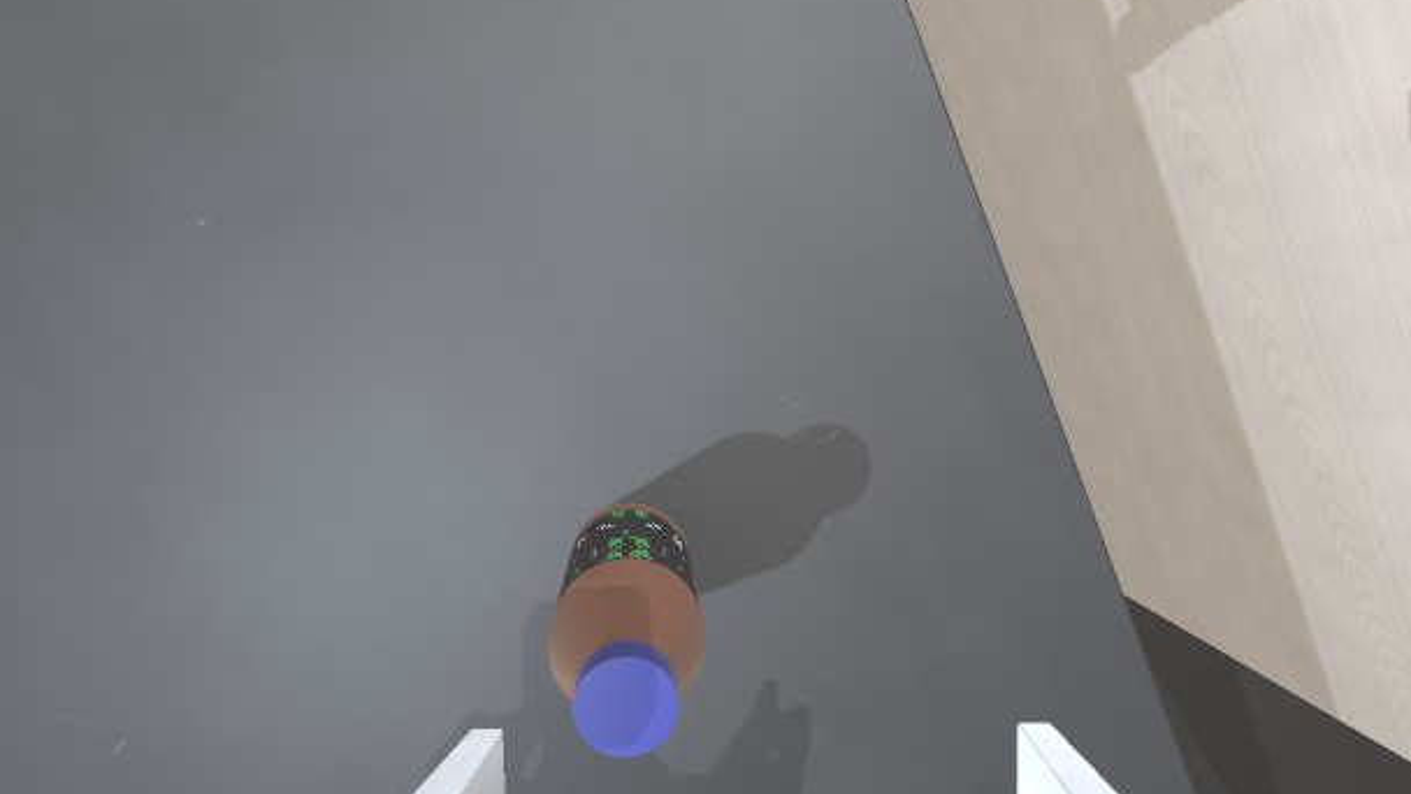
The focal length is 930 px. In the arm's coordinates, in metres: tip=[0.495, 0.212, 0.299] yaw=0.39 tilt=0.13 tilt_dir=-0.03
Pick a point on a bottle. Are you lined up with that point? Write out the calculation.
Bottle: at (627, 630)
Going straight down, the gripper lands at: (682, 477)
Gap right in the picture: about -0.024 m
Gap up in the picture: about -0.021 m
Picture right, in the arm's axes = (cos(yaw), sin(yaw)) = (cos(0.39), sin(0.39)) = (0.925, 0.380)
Picture up, in the arm's axes = (-sin(yaw), cos(yaw)) = (-0.380, 0.925)
Move = gap right * picture right + gap up * picture up = -0.024 * (0.925, 0.380) + (-0.021) * (-0.380, 0.925) = (-0.014, -0.029) m
Target = tip + move = (0.495, 0.212) + (-0.014, -0.029) = (0.481, 0.183) m
Length of the move = sqrt((-0.014)^2 + (-0.029)^2) = 0.032 m
Lined up (within 0.02 m)? 0.032 >= 0.02, so no
